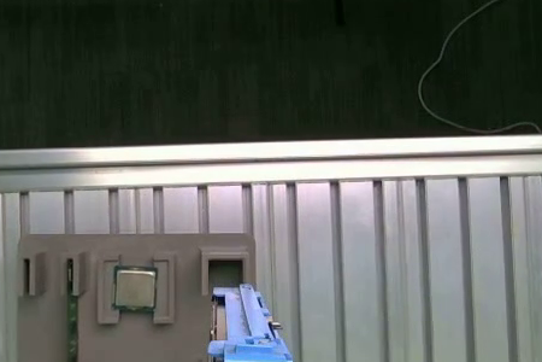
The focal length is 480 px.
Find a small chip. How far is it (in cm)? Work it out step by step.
Position in the image: (133, 281)
Edge pixels: (134, 308), (136, 266)
Apparent size = √((136 − 134)² + (308 − 266)²) = 42 px
Real size ≈ 3.5 cm
Depth = focal length × real size ÷ apparent size = 480 × 3.5 ÷ 42 = 40.0 cm
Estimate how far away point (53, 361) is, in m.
0.41
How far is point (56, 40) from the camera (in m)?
1.25
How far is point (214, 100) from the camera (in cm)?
125.4
